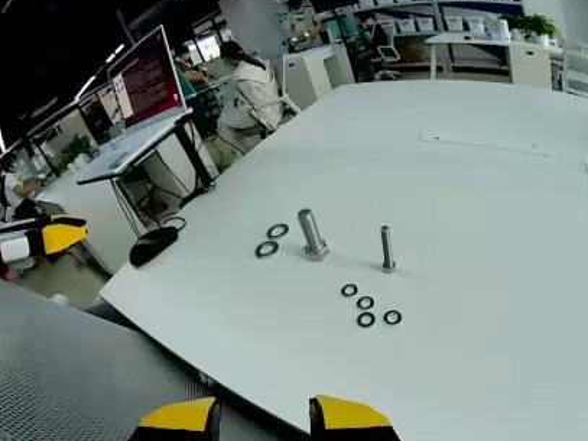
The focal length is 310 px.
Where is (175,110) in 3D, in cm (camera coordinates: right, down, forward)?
(-28.6, -28.8, 69.8)

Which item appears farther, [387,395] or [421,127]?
[421,127]

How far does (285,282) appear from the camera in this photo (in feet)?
1.218

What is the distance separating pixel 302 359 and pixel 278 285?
11.5cm

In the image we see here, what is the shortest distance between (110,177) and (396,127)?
66.5cm

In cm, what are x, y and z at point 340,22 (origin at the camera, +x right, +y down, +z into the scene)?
(69.5, -261.3, 337.8)

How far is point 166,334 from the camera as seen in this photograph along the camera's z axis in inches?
13.77

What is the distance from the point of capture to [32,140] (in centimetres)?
306.4

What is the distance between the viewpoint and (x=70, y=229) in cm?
25.2

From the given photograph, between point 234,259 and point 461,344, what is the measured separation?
0.325m

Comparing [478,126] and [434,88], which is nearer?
[478,126]

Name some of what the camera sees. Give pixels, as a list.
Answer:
- grey mesh chair (29, 412)

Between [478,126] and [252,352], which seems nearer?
[252,352]

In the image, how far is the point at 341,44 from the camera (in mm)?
3559

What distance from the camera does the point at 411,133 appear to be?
643 mm

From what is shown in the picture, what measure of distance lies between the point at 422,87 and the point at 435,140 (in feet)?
1.733

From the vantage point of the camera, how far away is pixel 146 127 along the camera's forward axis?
77.8 centimetres

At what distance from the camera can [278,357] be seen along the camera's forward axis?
0.283 meters
